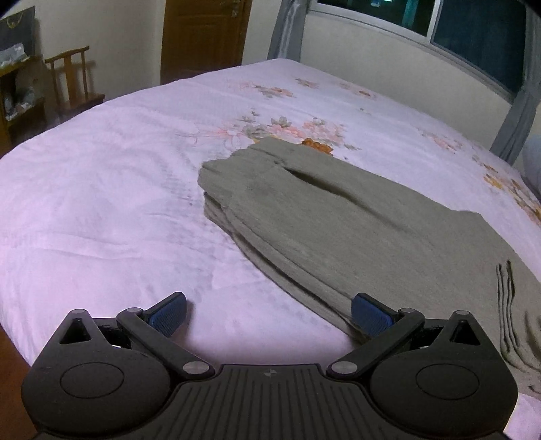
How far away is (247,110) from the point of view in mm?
431

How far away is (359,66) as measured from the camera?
1.318 m

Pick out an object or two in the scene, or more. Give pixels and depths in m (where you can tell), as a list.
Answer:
- pale pink floral bedsheet (101, 190): 0.214 m
- grey-green knit pants (338, 217)

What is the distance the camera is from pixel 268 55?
1.371 m

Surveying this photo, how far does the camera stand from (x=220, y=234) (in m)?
0.203

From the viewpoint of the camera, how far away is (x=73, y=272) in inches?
5.78

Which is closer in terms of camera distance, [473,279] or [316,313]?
[316,313]

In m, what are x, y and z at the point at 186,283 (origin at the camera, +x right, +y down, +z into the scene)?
(-0.059, 0.032, 0.164)

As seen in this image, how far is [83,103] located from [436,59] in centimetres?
229.6

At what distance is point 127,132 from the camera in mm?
304

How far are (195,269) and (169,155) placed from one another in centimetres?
17.3

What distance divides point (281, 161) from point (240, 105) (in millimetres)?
294

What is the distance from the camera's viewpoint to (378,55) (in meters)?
1.225

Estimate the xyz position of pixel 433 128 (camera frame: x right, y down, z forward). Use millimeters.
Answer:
(585, -392, 720)

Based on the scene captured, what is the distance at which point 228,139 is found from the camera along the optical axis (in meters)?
0.330

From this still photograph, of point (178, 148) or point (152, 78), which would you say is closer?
point (178, 148)

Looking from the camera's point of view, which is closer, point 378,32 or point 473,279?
point 473,279

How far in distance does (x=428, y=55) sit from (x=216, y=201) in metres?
1.803
